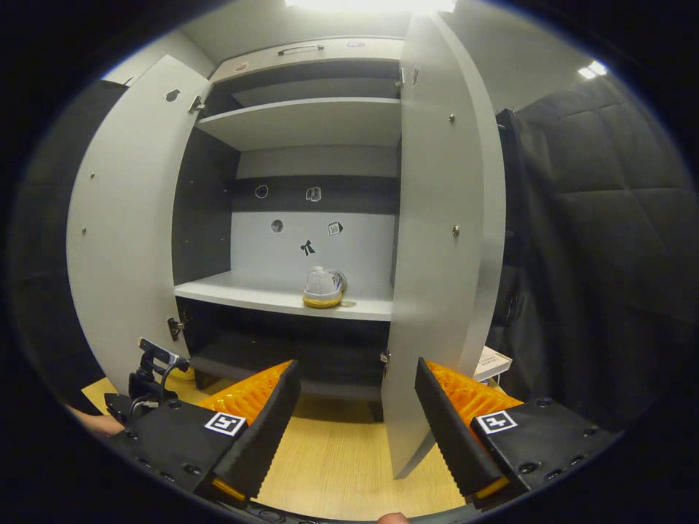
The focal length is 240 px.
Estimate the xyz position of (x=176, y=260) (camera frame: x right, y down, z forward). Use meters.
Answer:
(-0.391, -0.006, 0.420)

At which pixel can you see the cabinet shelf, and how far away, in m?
(239,291), 0.452 m

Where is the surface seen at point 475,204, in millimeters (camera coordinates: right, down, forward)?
(69, -36, 112)

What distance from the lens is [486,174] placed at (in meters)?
0.099

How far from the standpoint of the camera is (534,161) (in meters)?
0.639

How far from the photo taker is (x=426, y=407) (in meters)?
0.104

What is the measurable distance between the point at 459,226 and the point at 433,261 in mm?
59

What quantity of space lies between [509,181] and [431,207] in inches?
40.04

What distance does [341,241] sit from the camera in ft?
2.112

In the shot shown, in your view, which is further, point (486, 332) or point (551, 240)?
point (551, 240)

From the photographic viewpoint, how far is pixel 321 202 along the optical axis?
2.076ft

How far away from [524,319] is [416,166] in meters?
0.926

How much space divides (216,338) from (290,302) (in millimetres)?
331

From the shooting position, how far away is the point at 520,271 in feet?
2.731

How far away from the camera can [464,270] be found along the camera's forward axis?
124 mm

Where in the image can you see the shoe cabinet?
(320, 124)

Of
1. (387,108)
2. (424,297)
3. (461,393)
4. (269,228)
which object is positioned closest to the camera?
(461,393)

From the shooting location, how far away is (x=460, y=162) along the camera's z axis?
12.7cm

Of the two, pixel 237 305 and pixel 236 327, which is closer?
pixel 237 305
